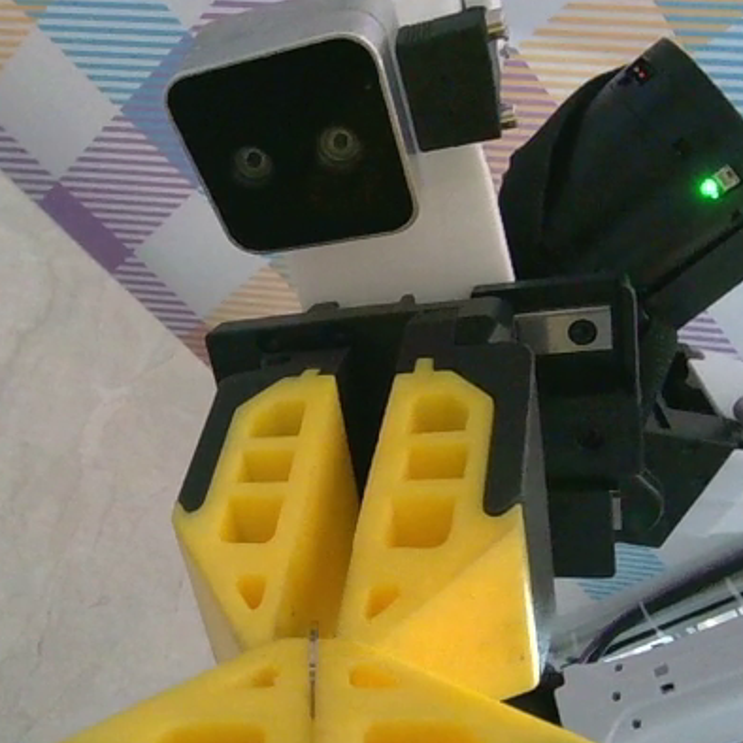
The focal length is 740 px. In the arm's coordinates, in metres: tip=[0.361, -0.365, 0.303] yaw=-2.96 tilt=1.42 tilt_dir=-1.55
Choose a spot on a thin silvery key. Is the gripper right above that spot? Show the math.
Thin silvery key: pixel (313, 670)
Going straight down, the gripper lands: left of the picture
Error right in the picture ~ -0.008 m, after correcting for the viewing angle (in raw pixels, the point is right of the landing spot)
Error up in the picture ~ -0.007 m
Picture right, in the arm's axes = (cos(yaw), sin(yaw)) = (cos(-2.96), sin(-2.96)) = (-0.984, -0.181)
Picture up, in the arm's axes = (-sin(yaw), cos(yaw)) = (0.181, -0.984)
Move = error right * picture right + error up * picture up = -0.008 * (-0.984, -0.181) + (-0.007) * (0.181, -0.984) = (0.007, 0.008) m
Goal = tip + move = (0.361, -0.365) + (0.007, 0.008) = (0.368, -0.357) m
Distance to move = sqrt(0.007**2 + 0.008**2) = 0.011 m
Lined up (within 0.02 m)? 0.011 < 0.02, so yes
